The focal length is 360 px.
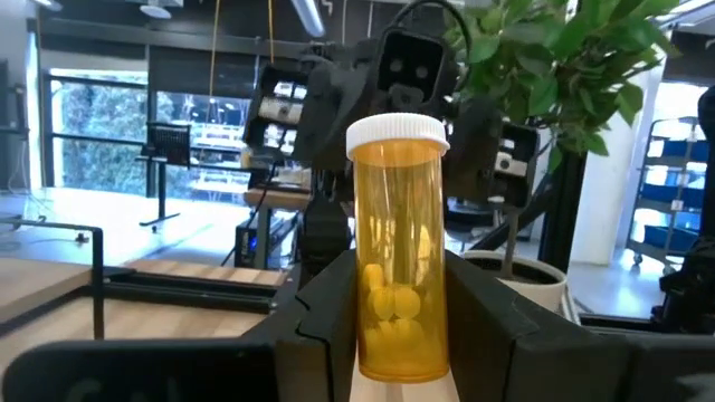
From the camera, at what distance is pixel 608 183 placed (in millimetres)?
3611

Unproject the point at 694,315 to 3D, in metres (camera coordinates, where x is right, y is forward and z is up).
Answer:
(0.521, 0.561, -0.174)

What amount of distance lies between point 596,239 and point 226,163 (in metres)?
4.174

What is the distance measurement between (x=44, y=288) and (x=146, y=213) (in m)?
4.394

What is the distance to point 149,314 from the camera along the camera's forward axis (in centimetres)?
52.6

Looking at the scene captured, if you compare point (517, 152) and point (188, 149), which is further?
point (188, 149)

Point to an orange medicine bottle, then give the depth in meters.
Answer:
[399, 257], 0.082 meters

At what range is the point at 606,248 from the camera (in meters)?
3.701

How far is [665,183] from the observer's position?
3645 mm

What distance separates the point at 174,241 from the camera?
3.335 meters

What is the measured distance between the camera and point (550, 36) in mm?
322

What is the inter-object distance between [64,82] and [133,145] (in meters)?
1.034

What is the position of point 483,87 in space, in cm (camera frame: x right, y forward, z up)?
(12.3, 36.4, 11.8)

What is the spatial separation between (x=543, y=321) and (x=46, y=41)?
5733mm

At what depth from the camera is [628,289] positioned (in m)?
3.256

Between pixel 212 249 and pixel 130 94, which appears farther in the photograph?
pixel 130 94

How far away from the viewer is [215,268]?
2.340ft

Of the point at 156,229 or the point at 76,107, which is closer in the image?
the point at 156,229
